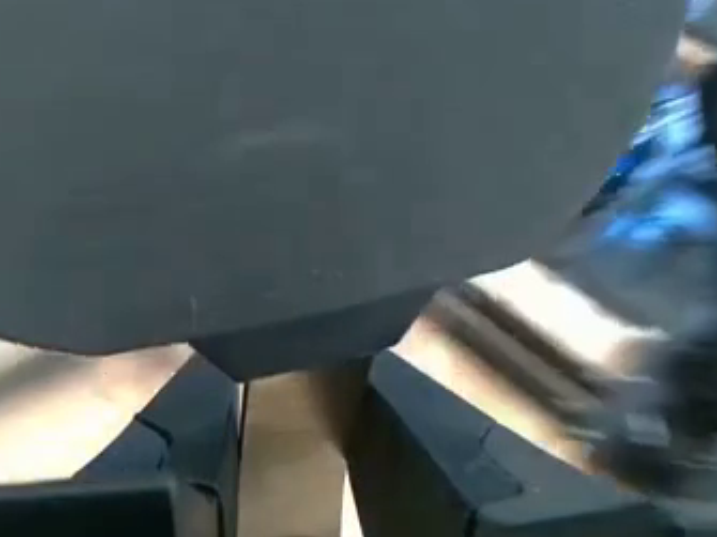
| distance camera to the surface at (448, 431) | 7.6 cm |
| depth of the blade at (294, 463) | 9.2 cm |
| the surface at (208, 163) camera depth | 6.2 cm |
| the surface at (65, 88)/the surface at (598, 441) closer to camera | the surface at (65, 88) |
